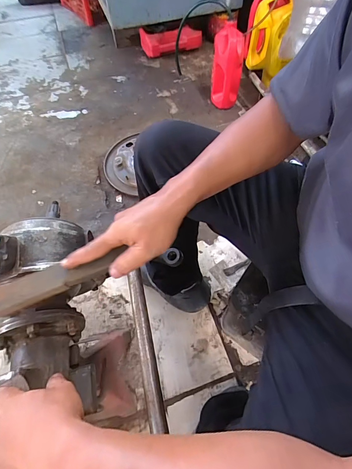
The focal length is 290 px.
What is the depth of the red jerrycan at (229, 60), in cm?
109.1
